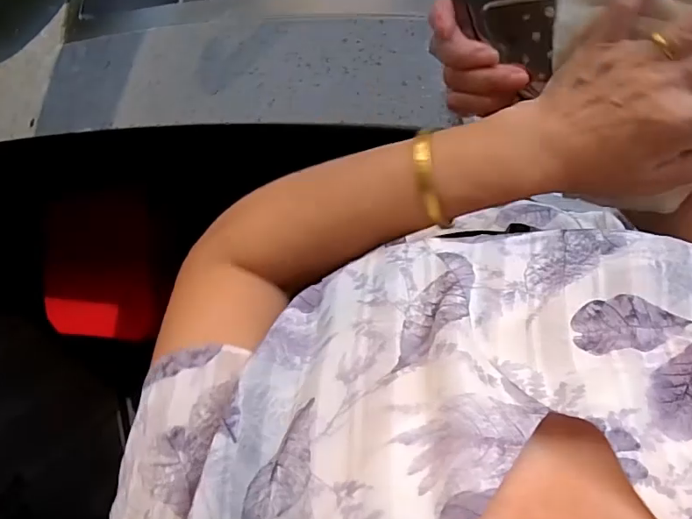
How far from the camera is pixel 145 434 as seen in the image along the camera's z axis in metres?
0.227

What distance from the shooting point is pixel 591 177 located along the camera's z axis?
0.869 ft

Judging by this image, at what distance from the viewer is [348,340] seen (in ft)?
0.762

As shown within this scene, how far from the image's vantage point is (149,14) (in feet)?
1.785

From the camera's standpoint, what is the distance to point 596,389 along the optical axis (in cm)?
17.4

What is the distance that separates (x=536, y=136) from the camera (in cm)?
27.1

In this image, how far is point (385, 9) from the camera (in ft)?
1.520

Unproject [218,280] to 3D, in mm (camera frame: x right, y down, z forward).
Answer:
(-72, 10, 298)

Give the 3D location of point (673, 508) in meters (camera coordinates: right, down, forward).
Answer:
(0.103, 0.081, 0.139)

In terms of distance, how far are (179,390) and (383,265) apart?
11.5 cm

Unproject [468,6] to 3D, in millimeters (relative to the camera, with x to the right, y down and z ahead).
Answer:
(65, -154, 297)

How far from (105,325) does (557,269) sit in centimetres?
91.7

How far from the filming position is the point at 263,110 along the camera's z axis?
0.502 m

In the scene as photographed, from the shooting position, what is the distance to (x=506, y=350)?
20.8 centimetres
